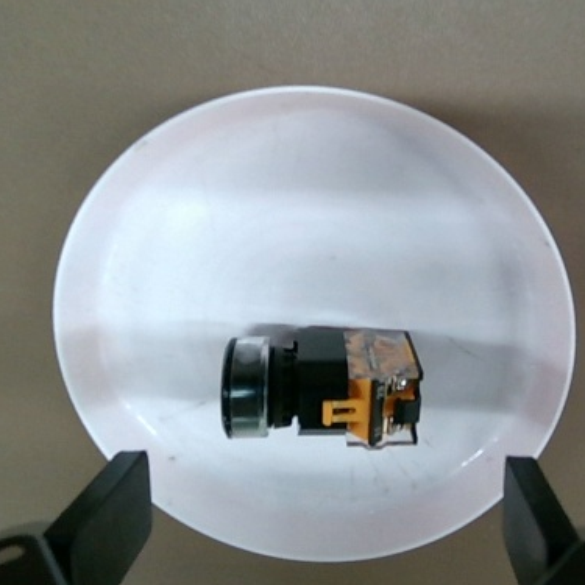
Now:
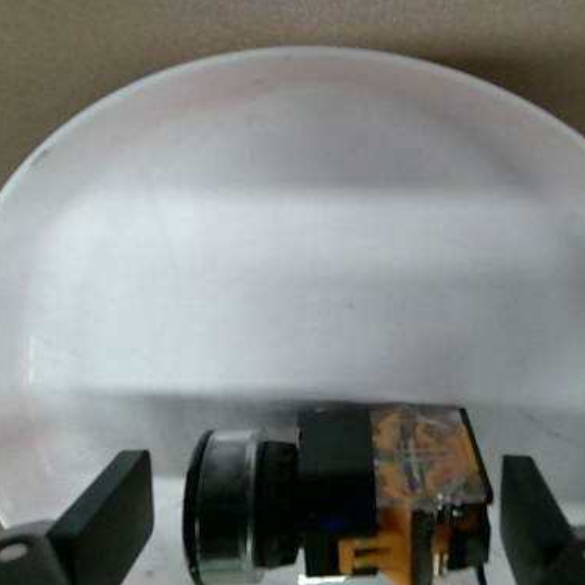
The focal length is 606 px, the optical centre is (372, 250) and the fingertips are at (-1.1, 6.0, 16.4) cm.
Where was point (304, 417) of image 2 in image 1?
[299, 332]
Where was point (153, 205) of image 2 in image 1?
[202, 183]
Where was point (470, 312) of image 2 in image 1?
[414, 267]
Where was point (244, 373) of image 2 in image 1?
[256, 304]
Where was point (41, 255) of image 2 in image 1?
[121, 216]
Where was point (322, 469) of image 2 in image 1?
[313, 358]
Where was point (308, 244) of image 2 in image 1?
[307, 214]
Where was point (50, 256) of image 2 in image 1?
[127, 217]
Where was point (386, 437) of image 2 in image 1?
[354, 345]
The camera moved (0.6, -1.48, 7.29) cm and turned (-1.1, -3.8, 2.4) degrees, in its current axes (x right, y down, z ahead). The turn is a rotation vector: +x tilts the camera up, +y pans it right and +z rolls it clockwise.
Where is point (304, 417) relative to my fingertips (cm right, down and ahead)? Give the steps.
Match in image 1: (299, 332)
Lens distortion: small
With the camera's turn undone = (299, 332) rotated by (1.1, 3.8, -2.4) degrees = (343, 322)
Disparity in y = 322 − 417 = -95 px
Pixels from centre = 322 − 250 = 72 px
Depth = (focal length × move down − pixels from centre × move ahead) / disparity = (606 × (-1.48) − 72 × 7.29) / (-95) = (-896.88 − 524.88) / (-95) = -1421.76 / (-95) = 15.0 cm
Right of the camera = (x − centre x) × depth / focal length = (304 − 372) × 15.0 / 606 = -1.7 cm
Down from the camera = (y − centre y) × depth / focal length = (417 − 250) × 15.0 / 606 = 4.1 cm
Offset = (right, down, depth) − fingertips = (-1.7, 4.1, 15.0) − (-1.1, 6.0, 16.4) = (-0.6, -1.9, -1.4) cm
Between the fingers? no
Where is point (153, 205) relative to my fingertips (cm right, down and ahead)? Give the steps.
Match in image 1: (202, 183)
Lens distortion: small
With the camera's turn undone = (202, 183) rotated by (1.1, 3.8, -2.4) degrees = (241, 179)
Disparity in x = 241 − 153 = 88 px
Pixels from centre = 241 − 372 = -131 px
Depth = (focal length × move right − pixels from centre × move ahead) / disparity = (606 × 0.6 − (-131) × 7.29) / 88 = (363.6 − (-954.99)) / 88 = 1318.59 / 88 = 15.0 cm
Right of the camera = (x − centre x) × depth / focal length = (153 − 372) × 15.0 / 606 = -5.4 cm
Down from the camera = (y − centre y) × depth / focal length = (205 − 250) × 15.0 / 606 = -1.1 cm
Offset = (right, down, depth) − fingertips = (-5.4, -1.1, 15.0) − (-1.1, 6.0, 16.4) = (-4.3, -7.1, -1.4) cm
Between the fingers? no
